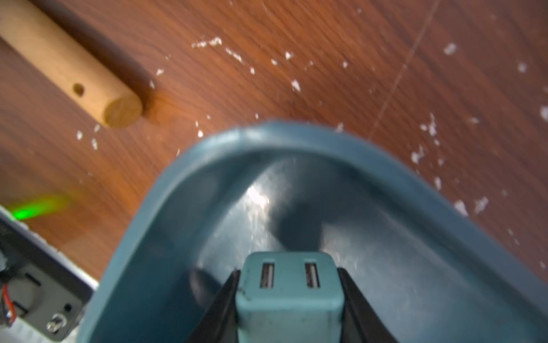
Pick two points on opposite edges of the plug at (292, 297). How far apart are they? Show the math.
Actual size ~ 3.9 cm
Endpoints: (235, 297), (344, 297)
Apparent size = 344 - 235 = 109 px
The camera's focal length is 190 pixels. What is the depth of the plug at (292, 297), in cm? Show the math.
Depth = focal length * actual size / apparent size = 190 * 3.9 / 109 = 6.8 cm
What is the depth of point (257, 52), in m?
0.102
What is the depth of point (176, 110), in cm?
11.5
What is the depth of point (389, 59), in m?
0.094
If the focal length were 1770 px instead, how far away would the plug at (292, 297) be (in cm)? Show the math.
Depth = focal length * actual size / apparent size = 1770 * 3.9 / 109 = 63.3 cm
